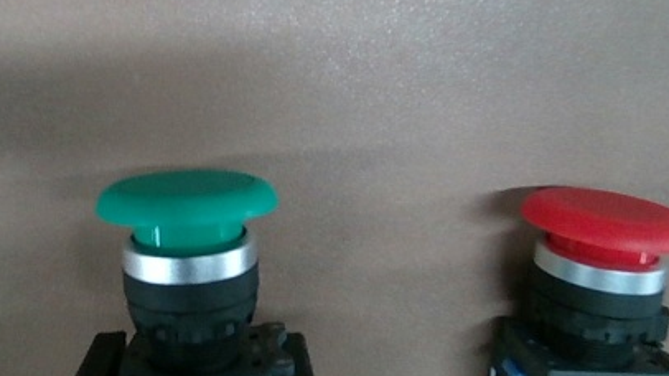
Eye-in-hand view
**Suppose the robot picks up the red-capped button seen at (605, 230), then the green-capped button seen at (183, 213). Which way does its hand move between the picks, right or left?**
Left

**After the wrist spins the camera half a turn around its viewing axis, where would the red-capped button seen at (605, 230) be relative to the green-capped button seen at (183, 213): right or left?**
Left

